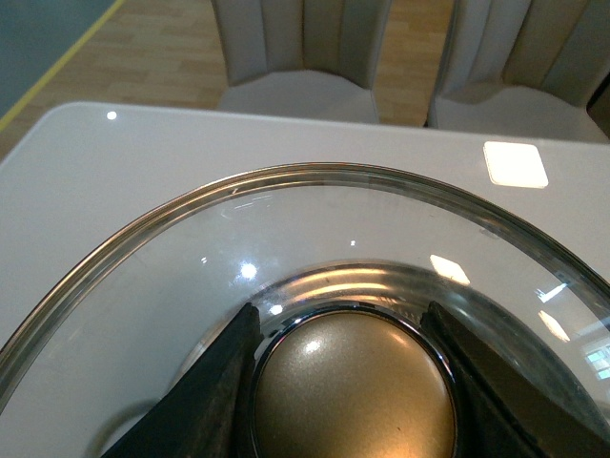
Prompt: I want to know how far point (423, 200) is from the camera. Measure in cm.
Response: 18.7 centimeters.

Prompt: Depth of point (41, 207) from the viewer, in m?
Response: I'd estimate 0.486 meters.

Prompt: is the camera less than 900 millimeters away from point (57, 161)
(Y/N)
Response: Y

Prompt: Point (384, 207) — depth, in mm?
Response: Maybe 190 millimeters.

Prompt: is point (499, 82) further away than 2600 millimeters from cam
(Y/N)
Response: N

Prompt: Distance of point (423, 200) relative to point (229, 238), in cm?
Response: Looks like 9.8 centimeters.

